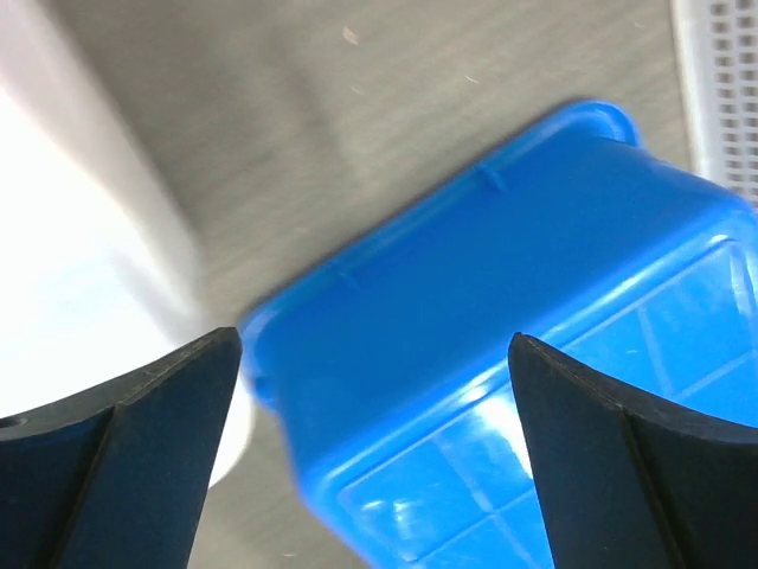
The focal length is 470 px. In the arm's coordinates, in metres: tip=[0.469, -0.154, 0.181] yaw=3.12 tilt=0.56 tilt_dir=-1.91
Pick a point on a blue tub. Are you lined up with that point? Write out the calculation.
Blue tub: pixel (572, 240)
Spot straight below the gripper: (328, 230)
Offset right in the picture ≈ 0.113 m
Offset up in the picture ≈ 0.011 m, ignoring height (the point only appears below the landing spot because of the viewpoint)
Picture right, in the arm's axes = (cos(yaw), sin(yaw)) = (cos(3.12), sin(3.12)) = (-1.000, 0.022)
Picture up, in the arm's axes = (-sin(yaw), cos(yaw)) = (-0.022, -1.000)
Move = offset right · picture right + offset up · picture up = 0.113 · (-1.000, 0.022) + 0.011 · (-0.022, -1.000) = (-0.113, -0.009) m
Target = tip + move = (0.469, -0.154) + (-0.113, -0.009) = (0.356, -0.163) m
Distance to move = √((-0.113)² + (-0.009)²) = 0.113 m
Lined up (within 0.02 m)? 0.113 ≥ 0.02, so no
